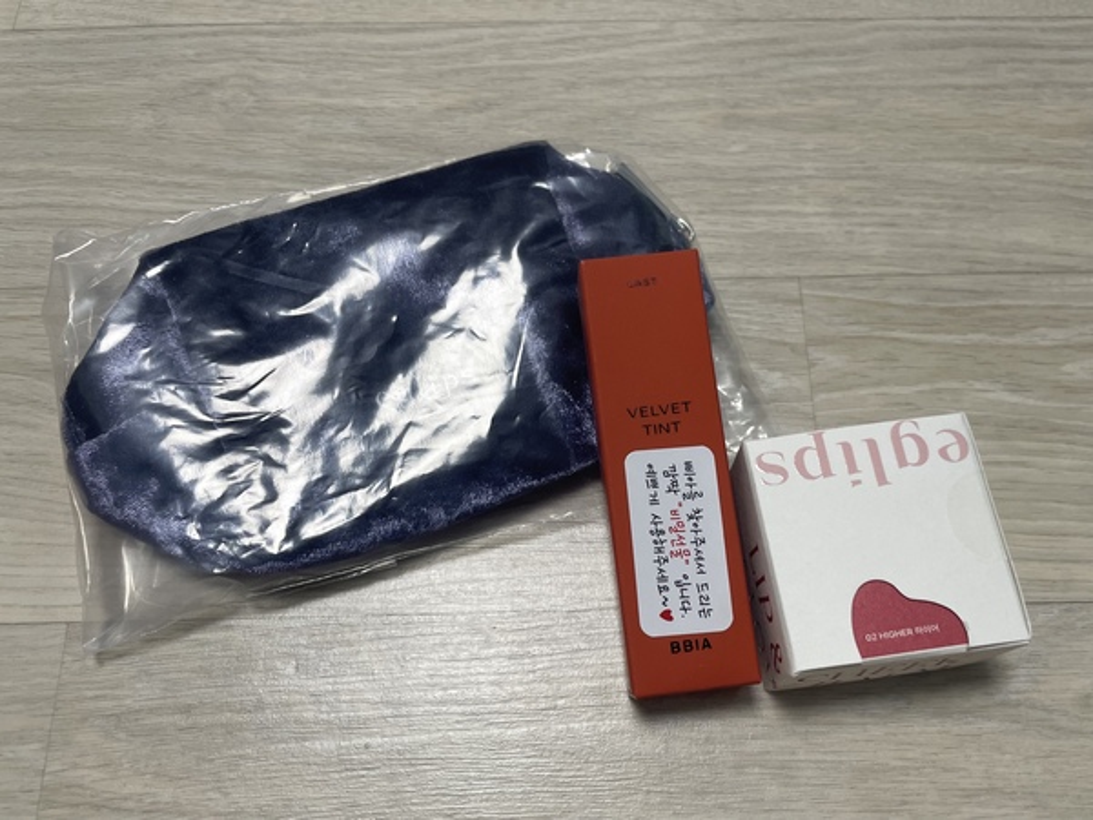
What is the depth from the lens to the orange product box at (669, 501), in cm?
17.0
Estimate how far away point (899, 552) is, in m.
0.166
